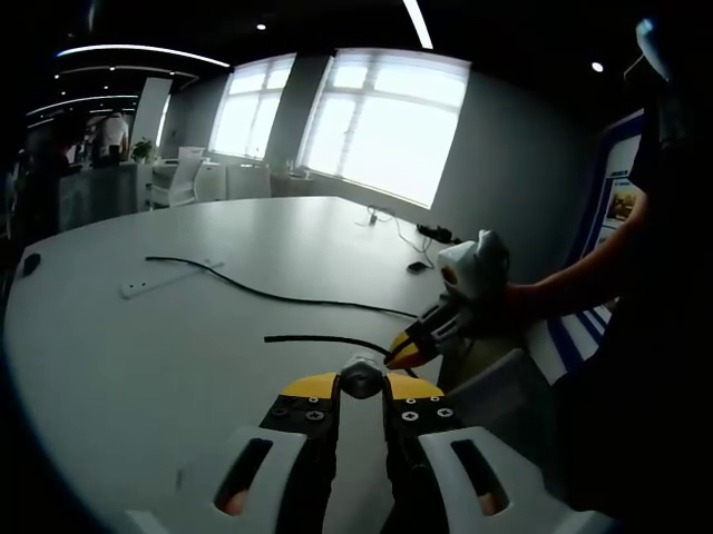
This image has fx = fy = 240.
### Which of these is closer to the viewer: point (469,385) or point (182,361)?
Point (182,361).

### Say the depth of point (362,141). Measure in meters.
~2.428 m.

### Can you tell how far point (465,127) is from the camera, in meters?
~1.840 m.

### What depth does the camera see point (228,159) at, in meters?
~3.372 m.

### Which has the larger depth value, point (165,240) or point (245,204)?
Point (245,204).

